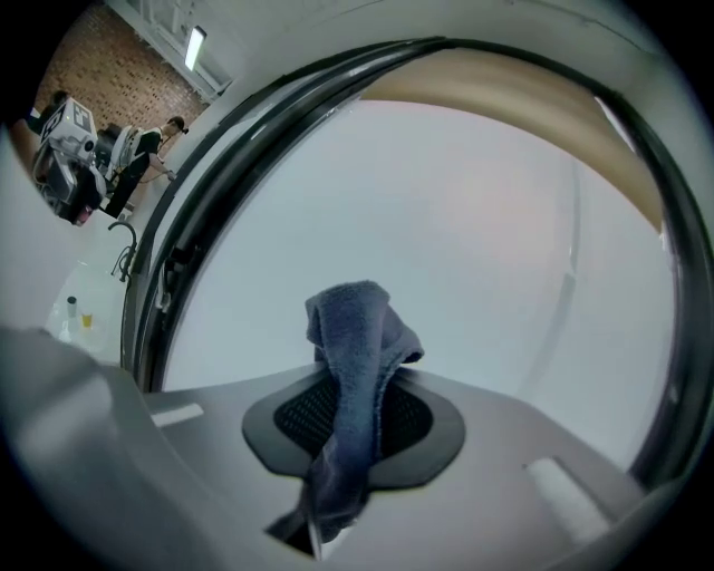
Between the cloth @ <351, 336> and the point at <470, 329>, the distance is 9 cm.
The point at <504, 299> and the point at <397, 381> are 11 cm apart.
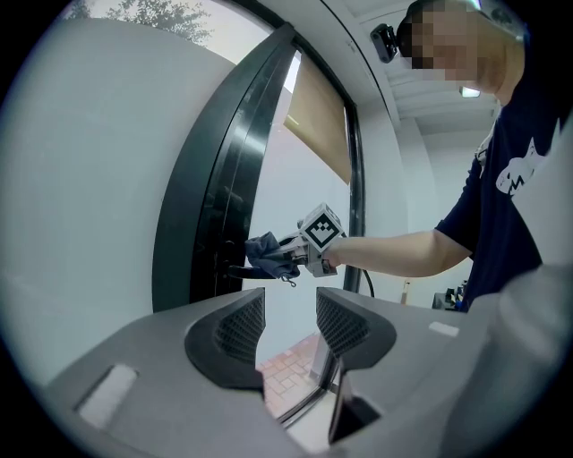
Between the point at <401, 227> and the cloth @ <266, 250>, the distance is 86 cm.
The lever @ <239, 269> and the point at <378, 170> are 108 cm apart.
